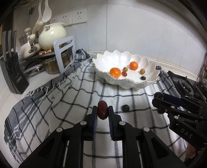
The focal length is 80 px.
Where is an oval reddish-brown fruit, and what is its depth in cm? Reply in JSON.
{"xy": [102, 111], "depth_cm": 11.1}
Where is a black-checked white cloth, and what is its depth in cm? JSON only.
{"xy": [72, 98], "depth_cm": 24.3}
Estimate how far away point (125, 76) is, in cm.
32.0
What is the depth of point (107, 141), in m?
0.149
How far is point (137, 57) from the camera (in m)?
0.383
